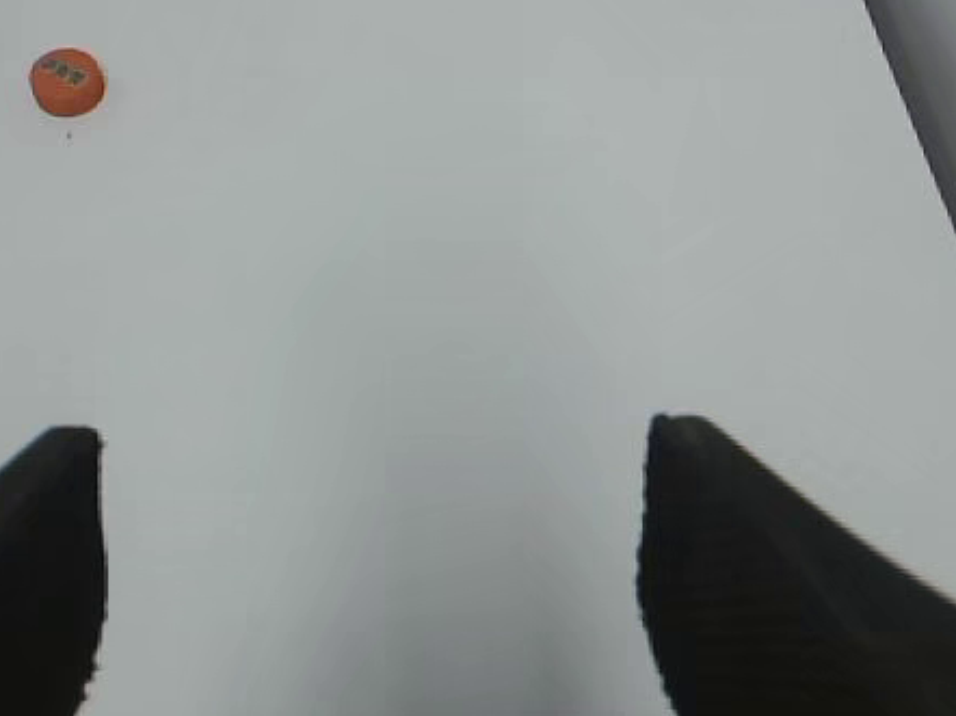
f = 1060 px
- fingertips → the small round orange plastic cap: 37.6cm.
